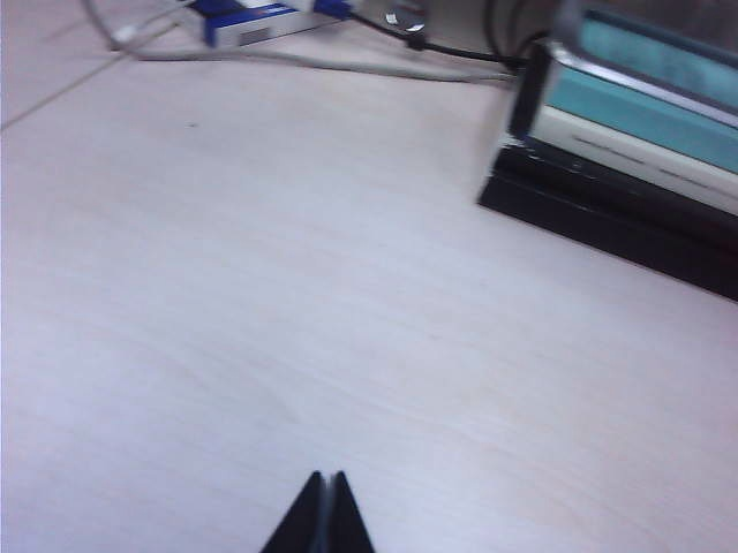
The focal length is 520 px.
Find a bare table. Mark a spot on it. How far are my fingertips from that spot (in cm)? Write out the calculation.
Where the fingertips would meet: at (326, 478), depth: about 9.6 cm
Bare table: at (290, 289), depth: about 31.4 cm
Forward = object depth - fingertip depth = 31.4 - 9.6 = 21.8 cm
Right of the fingertips: about -4.3 cm
Down from the fingertips: about -2.8 cm
Straight-line distance = sqrt(forward^2 + right^2 + down^2) = sqrt(21.8^2 + (-4.3)^2 + (-2.8)^2) = 22.4 cm
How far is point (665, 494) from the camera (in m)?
0.277
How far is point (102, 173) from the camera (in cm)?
34.6
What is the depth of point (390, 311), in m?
0.320
